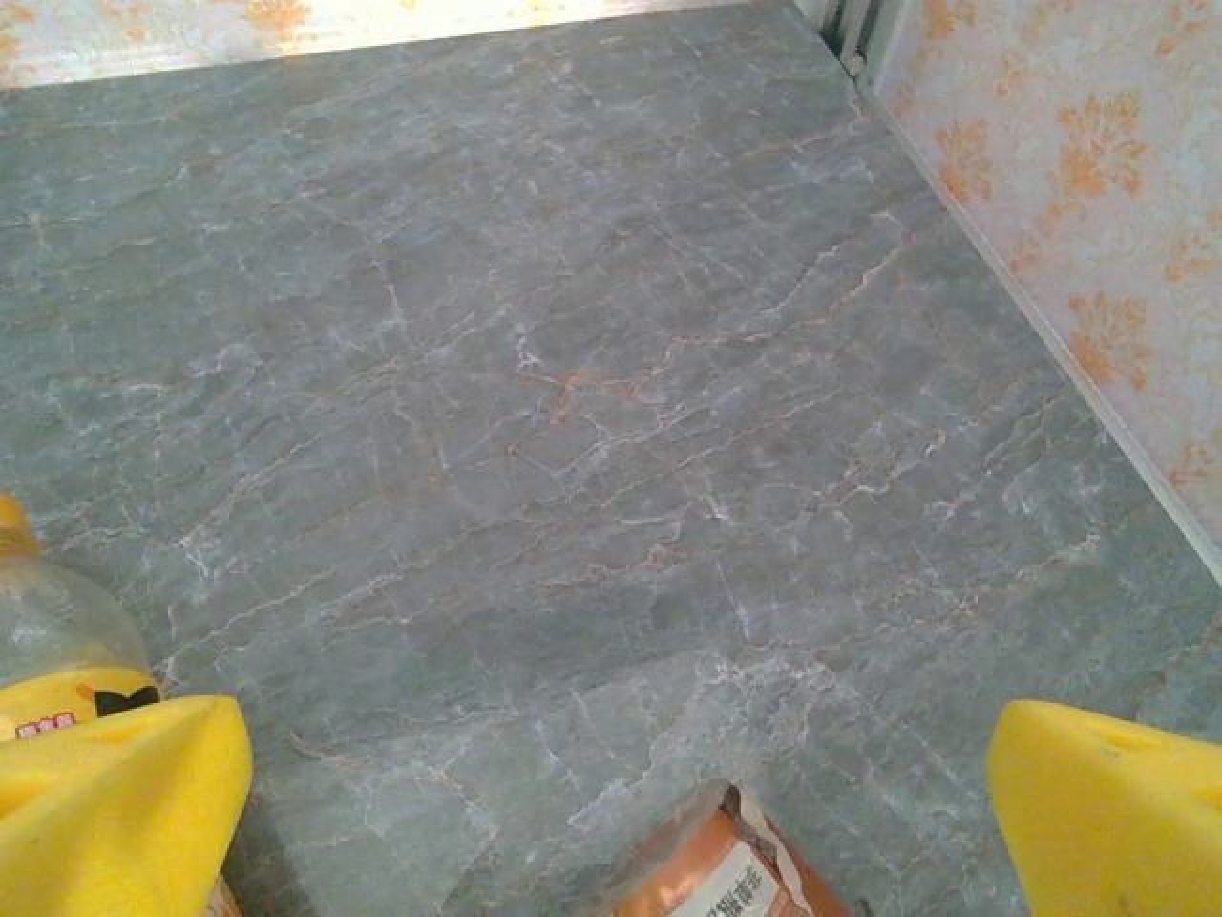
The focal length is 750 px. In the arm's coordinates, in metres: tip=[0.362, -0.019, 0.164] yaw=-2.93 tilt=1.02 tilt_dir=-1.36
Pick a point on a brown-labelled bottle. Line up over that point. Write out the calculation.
Brown-labelled bottle: pixel (716, 870)
Spot straight below the gripper: (617, 844)
Error right in the picture: about 0.020 m
Error up in the picture: about -0.010 m
Picture right, in the arm's axes = (cos(yaw), sin(yaw)) = (cos(-2.93), sin(-2.93)) = (-0.978, -0.210)
Picture up, in the arm's axes = (-sin(yaw), cos(yaw)) = (0.210, -0.978)
Move = error right * picture right + error up * picture up = 0.020 * (-0.978, -0.210) + (-0.010) * (0.210, -0.978) = (-0.022, 0.006) m
Target = tip + move = (0.362, -0.019) + (-0.022, 0.006) = (0.340, -0.013) m
Length of the move = sqrt((-0.022)^2 + 0.006^2) = 0.023 m
Lined up already (within 0.02 m)? 0.023 >= 0.02, so no
